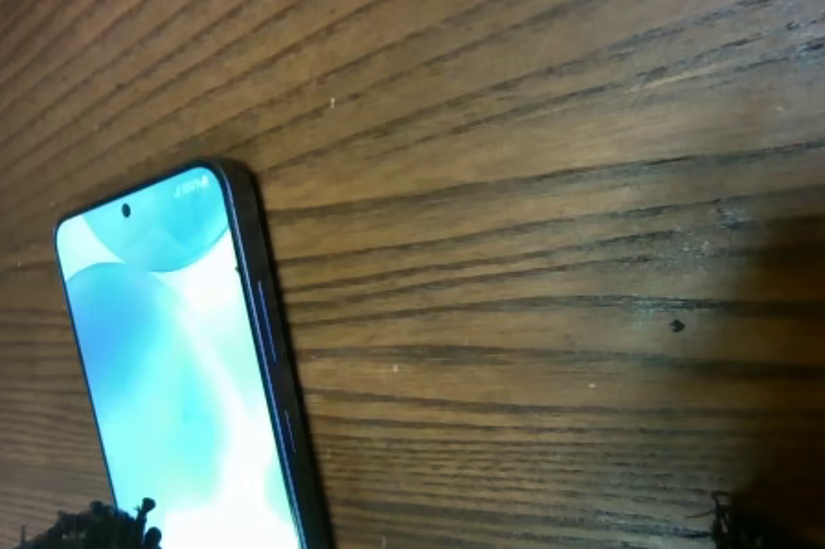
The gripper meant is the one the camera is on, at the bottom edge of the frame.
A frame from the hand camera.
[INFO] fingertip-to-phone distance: 0.091 m
